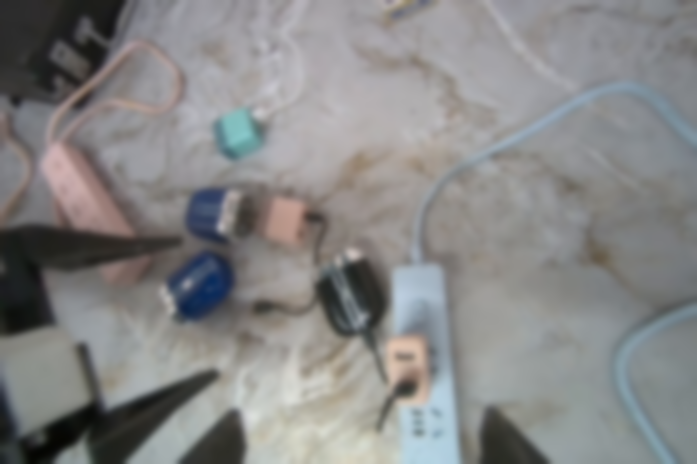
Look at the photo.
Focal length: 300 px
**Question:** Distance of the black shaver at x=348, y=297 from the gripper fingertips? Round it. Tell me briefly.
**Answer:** My estimate: 16 centimeters.

